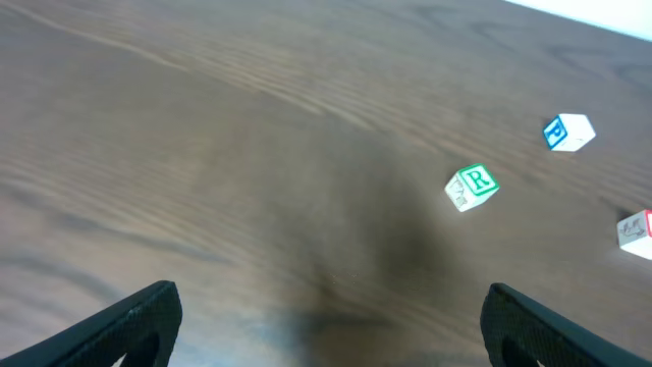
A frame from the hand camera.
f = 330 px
From the fingertips, the distance to the white block near (635, 227) comes to 35 cm.
